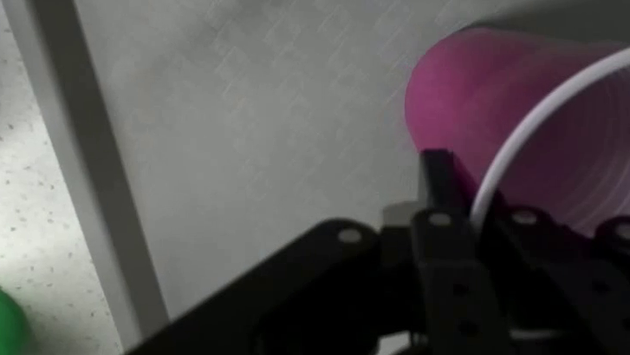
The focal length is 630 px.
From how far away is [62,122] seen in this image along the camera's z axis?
0.854 feet

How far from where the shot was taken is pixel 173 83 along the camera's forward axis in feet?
0.867

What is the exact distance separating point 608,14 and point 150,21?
18.1cm

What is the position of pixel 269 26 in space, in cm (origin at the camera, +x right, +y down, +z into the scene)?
(-1.8, -6.0, 24.9)

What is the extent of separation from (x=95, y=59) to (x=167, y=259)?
102mm

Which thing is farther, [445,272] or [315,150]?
[315,150]

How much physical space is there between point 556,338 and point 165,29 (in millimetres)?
202

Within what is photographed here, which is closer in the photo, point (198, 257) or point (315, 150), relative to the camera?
point (315, 150)

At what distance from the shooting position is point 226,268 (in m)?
0.311

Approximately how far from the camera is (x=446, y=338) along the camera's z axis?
0.087 metres

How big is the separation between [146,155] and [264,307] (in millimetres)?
195

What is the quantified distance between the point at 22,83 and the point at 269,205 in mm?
118

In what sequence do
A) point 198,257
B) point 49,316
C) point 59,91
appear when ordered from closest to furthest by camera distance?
point 59,91 < point 198,257 < point 49,316

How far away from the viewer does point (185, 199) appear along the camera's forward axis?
0.293 meters

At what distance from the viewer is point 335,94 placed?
26.2 centimetres

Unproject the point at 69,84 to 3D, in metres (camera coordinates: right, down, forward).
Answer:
(-0.100, -0.038, 0.258)

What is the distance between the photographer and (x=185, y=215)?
297mm

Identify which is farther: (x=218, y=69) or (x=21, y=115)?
(x=21, y=115)

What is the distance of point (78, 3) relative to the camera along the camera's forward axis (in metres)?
0.250

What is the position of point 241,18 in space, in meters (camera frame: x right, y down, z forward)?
(-0.029, -0.063, 0.248)

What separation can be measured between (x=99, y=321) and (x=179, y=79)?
147 millimetres

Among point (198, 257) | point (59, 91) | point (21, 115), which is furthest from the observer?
point (198, 257)

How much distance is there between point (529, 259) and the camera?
11.3cm
